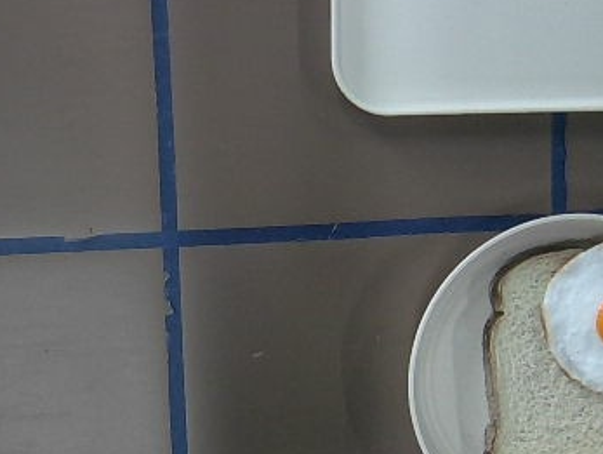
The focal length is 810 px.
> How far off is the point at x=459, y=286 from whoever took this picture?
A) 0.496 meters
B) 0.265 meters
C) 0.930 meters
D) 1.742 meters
A
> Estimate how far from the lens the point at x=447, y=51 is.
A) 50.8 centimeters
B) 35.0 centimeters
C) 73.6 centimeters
A
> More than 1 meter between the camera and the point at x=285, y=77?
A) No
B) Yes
A
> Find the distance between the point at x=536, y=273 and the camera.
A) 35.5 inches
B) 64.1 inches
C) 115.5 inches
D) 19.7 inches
D
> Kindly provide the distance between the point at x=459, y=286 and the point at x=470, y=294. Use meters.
0.012 meters
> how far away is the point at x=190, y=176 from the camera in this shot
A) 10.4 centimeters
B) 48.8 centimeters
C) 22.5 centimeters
B
